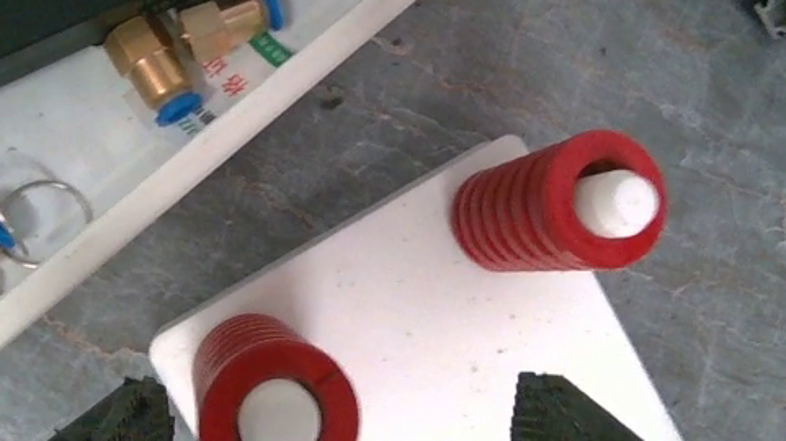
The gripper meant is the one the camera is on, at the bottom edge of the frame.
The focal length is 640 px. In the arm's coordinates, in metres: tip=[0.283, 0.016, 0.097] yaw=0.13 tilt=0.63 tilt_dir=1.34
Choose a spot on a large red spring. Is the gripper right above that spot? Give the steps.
Large red spring: at (517, 224)
Spot straight below the gripper: (324, 416)
Gap right in the image ≈ 0.047 m
Gap up in the image ≈ 0.038 m
Image right, in the arm's axes = (cos(yaw), sin(yaw)) = (cos(0.13), sin(0.13)) = (0.992, 0.130)
Image up, in the arm's axes = (-sin(yaw), cos(yaw)) = (-0.130, 0.992)
Move = gap right * image right + gap up * image up = 0.047 * (0.992, 0.130) + 0.038 * (-0.130, 0.992) = (0.042, 0.044) m
Target = tip + move = (0.283, 0.016) + (0.042, 0.044) = (0.325, 0.060) m
Distance to move = sqrt(0.042^2 + 0.044^2) = 0.061 m
Lined up (within 0.02 m)? 0.061 >= 0.02, so no
